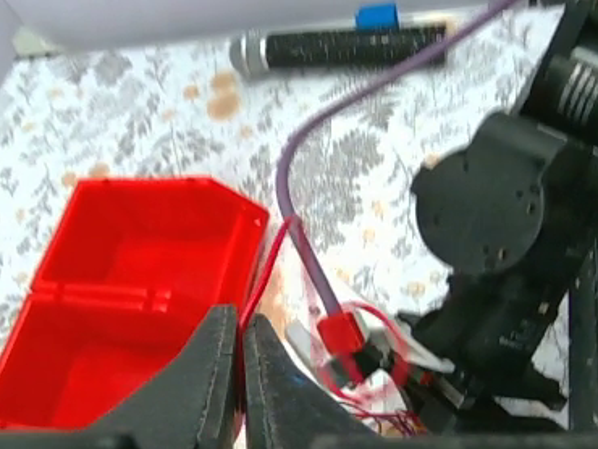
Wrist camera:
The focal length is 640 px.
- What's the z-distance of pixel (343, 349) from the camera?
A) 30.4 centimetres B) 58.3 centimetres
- A
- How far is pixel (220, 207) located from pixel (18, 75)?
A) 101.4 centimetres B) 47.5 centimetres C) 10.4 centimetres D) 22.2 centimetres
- B
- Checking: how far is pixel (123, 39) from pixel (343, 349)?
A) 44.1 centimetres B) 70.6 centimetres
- B
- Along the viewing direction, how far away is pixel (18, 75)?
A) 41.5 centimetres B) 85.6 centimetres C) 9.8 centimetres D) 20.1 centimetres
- B
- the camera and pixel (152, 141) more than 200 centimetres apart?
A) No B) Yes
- A
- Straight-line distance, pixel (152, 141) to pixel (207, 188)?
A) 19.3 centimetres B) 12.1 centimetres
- A
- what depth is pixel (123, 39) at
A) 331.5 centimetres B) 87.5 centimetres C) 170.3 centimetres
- B
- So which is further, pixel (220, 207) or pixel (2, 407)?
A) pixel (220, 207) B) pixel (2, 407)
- A
